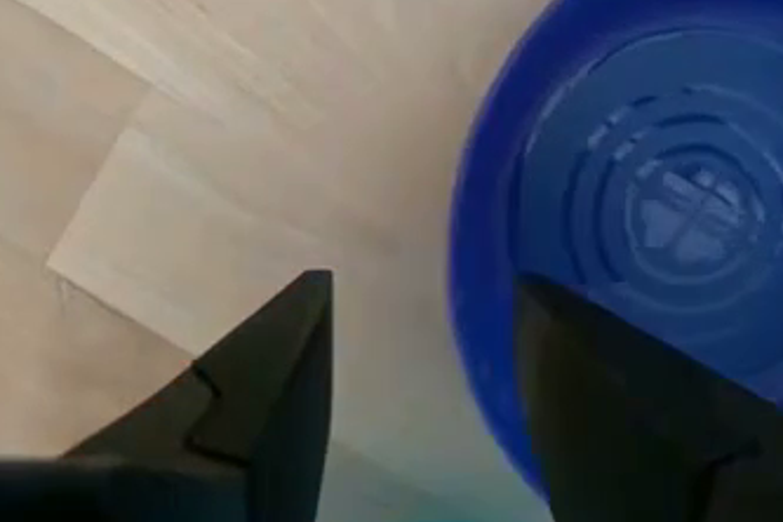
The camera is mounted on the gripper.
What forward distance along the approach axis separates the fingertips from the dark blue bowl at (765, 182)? 5.4 cm
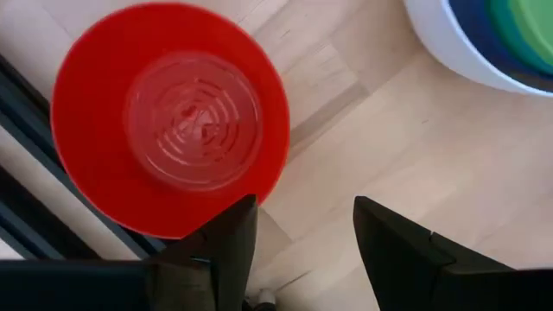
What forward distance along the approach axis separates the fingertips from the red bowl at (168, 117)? 7.8 cm
